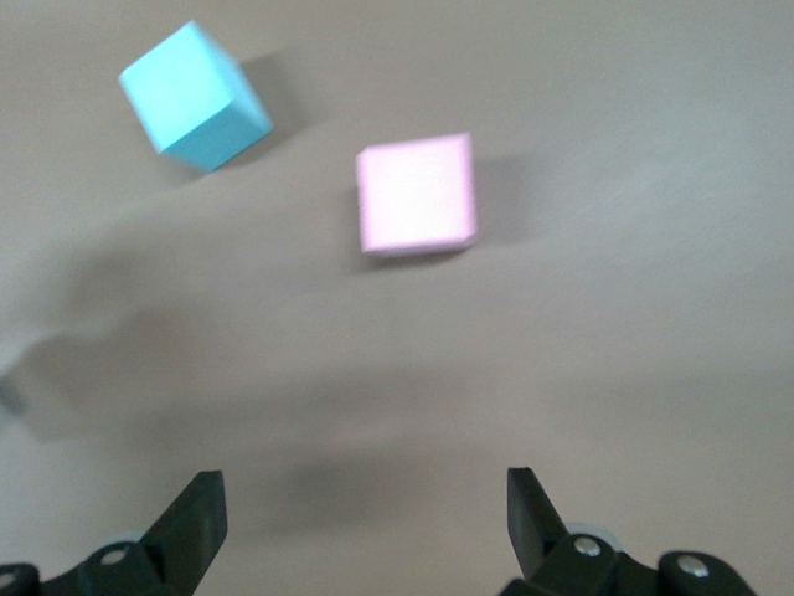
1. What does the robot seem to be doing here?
It looks like it may be getting ready to pick up one of the blocks.
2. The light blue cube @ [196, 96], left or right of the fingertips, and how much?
4.5 inches to the left
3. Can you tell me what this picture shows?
A light blue cube and a pink cube sit on a plain greyish surface, with two black gripper fingers visible at the bottom edge.
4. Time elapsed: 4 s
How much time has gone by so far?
4 seconds have elapsed.
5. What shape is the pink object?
A cube
